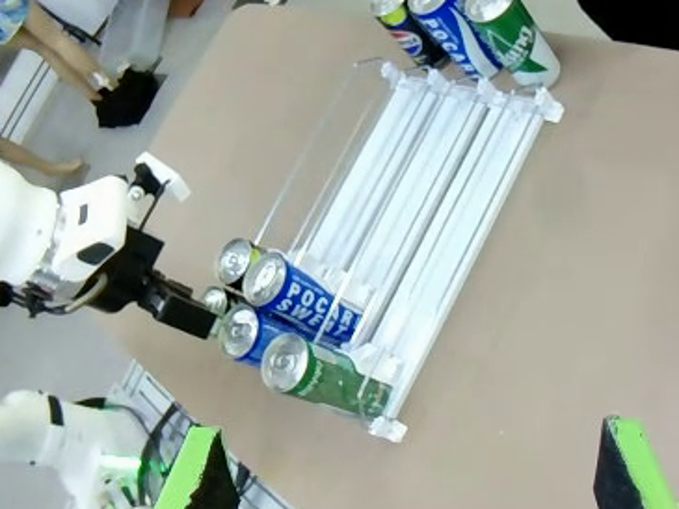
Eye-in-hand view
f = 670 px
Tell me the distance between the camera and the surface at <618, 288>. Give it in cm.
Around 56.0 cm
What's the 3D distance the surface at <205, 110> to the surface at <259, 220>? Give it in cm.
Around 29.3 cm
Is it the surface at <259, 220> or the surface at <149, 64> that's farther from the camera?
The surface at <149, 64>
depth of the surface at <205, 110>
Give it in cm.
Around 108.1 cm
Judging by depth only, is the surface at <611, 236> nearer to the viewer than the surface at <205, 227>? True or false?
True
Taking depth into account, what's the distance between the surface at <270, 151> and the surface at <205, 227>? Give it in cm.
Around 14.5 cm
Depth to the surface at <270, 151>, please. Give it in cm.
Around 92.9 cm
